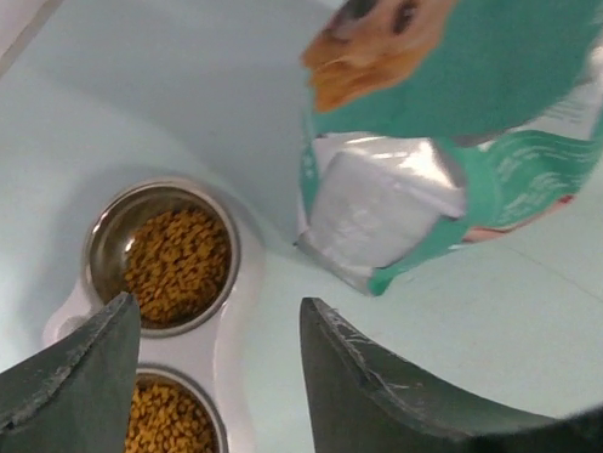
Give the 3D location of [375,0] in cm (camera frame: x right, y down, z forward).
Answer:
(3.0, -9.6, 23.2)

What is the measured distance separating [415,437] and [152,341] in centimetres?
37.4

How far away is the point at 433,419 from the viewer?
67 mm

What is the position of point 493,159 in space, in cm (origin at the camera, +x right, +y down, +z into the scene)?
(8.4, -3.0, 25.1)

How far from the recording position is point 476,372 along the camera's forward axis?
44.0 centimetres

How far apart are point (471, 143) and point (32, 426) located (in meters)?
0.209

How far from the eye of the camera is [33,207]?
481 millimetres

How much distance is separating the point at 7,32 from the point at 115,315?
54.0 cm

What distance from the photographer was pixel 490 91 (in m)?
0.216

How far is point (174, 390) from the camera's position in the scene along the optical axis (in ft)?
1.343

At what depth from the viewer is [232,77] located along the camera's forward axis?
0.517 m

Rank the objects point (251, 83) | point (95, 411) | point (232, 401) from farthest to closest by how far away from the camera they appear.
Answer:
point (251, 83)
point (232, 401)
point (95, 411)

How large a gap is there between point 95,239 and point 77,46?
0.788 feet

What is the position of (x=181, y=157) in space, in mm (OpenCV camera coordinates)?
(-116, -66, 493)

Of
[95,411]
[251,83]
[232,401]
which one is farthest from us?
[251,83]

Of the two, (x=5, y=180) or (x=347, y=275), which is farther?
(x=5, y=180)

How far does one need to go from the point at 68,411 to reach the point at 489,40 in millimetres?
197

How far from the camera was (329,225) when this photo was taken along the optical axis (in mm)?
353

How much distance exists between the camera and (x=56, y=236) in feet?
1.550

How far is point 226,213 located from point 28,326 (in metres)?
0.218

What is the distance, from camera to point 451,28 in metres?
0.214

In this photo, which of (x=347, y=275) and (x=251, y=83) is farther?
(x=251, y=83)
